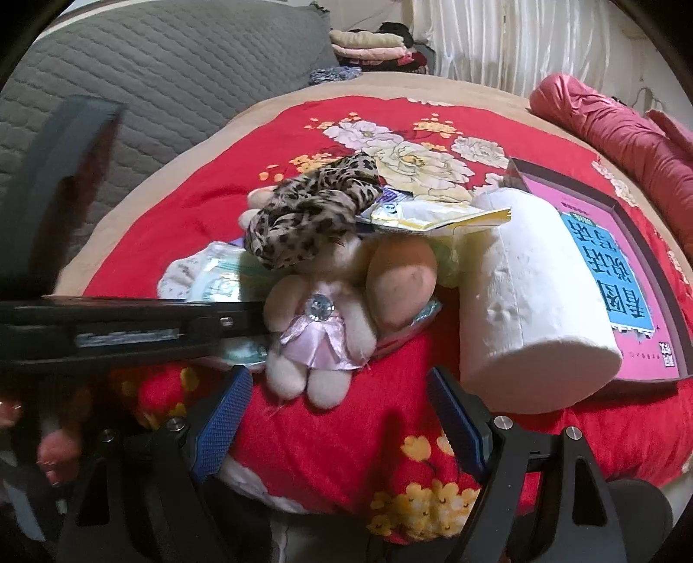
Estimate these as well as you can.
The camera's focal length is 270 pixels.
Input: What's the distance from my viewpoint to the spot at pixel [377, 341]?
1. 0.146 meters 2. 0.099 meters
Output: 1
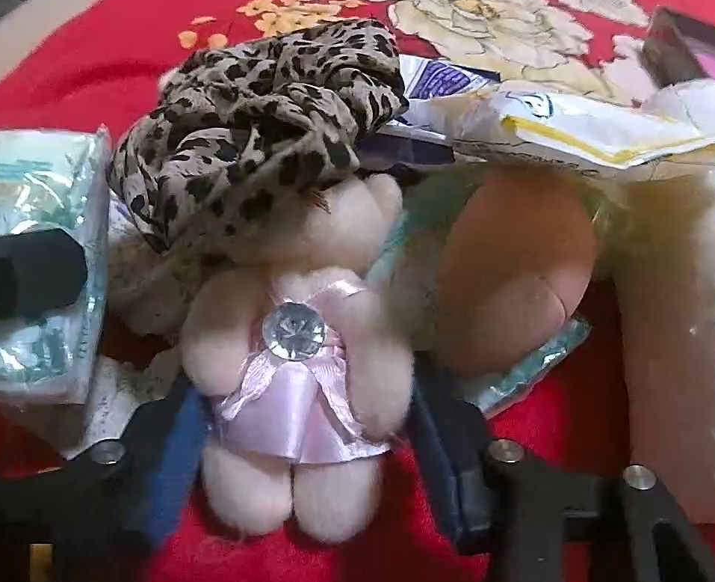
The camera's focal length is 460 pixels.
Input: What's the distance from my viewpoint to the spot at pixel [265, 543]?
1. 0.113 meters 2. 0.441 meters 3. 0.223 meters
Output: 1
